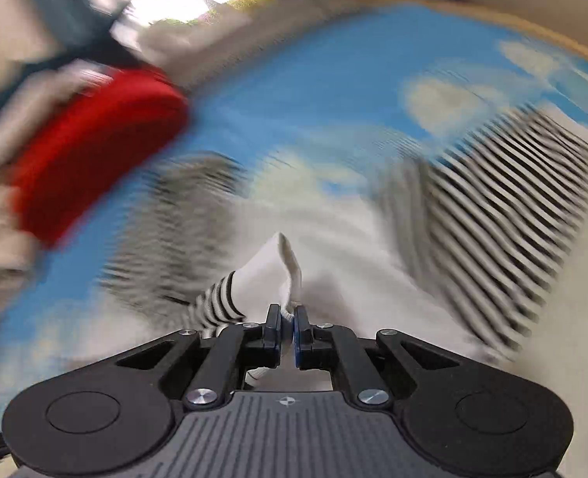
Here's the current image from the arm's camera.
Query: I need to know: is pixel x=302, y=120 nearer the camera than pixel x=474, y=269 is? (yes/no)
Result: no
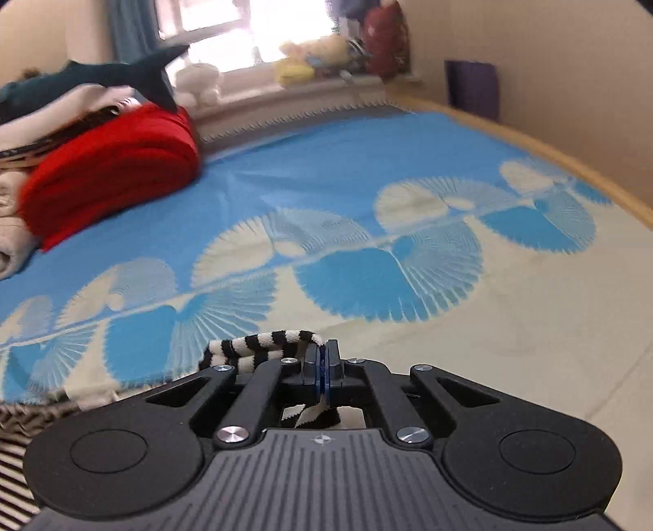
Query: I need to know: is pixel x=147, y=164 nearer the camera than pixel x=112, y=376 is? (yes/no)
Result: no
